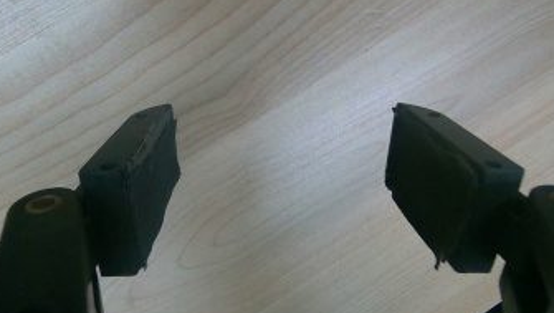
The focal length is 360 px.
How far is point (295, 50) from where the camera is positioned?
7.11 inches

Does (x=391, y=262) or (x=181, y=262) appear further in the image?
(x=391, y=262)

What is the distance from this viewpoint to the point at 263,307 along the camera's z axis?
0.658 ft

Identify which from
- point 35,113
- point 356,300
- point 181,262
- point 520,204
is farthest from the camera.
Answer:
point 356,300

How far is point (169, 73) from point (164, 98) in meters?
0.012

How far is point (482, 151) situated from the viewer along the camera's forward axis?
8.1 centimetres

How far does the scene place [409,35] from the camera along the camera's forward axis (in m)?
0.191

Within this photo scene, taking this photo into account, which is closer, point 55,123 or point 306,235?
point 55,123

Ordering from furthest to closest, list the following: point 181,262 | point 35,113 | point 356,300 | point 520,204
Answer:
point 356,300 > point 181,262 > point 35,113 > point 520,204

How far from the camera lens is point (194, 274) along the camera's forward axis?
19.0 centimetres

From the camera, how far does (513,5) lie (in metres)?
0.199

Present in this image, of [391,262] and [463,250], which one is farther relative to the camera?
[391,262]

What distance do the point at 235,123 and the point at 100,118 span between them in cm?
6.6

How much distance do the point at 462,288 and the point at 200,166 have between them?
172 mm

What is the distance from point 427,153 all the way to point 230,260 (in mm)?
132

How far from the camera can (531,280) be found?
6.7cm

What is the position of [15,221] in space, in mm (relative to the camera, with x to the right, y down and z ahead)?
(-49, 12, 65)

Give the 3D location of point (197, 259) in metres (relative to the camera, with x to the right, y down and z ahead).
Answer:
(-0.042, 0.054, 0.189)

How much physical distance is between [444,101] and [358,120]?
51mm

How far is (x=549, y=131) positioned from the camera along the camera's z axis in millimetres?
216

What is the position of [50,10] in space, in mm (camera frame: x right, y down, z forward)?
(-104, -67, 156)

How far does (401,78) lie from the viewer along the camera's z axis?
19.4 centimetres

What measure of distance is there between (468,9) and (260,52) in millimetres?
117
